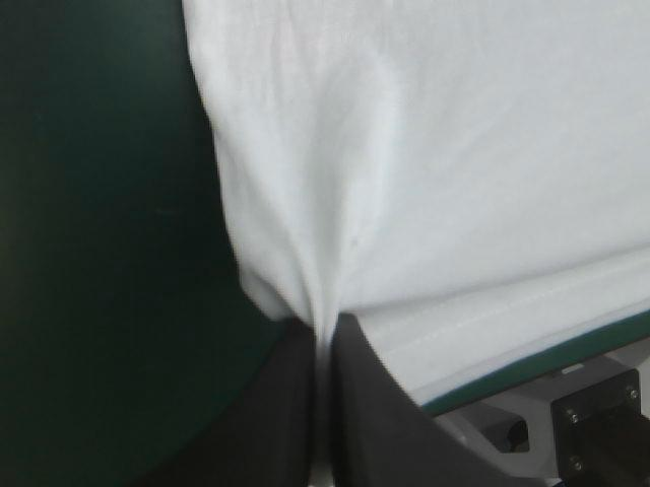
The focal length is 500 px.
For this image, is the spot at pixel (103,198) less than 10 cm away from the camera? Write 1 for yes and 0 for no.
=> 0
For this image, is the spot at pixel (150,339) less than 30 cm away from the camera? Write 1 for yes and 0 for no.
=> 1
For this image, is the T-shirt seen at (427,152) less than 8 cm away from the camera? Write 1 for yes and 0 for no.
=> 0
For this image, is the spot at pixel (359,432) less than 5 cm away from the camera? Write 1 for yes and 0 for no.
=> 0
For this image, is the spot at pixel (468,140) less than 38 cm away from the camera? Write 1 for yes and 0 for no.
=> 1
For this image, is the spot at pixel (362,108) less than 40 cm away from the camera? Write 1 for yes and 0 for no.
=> 1
